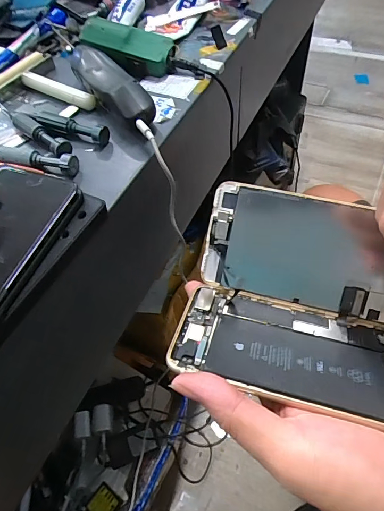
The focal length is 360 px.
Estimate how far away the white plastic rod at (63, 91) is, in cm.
38.2
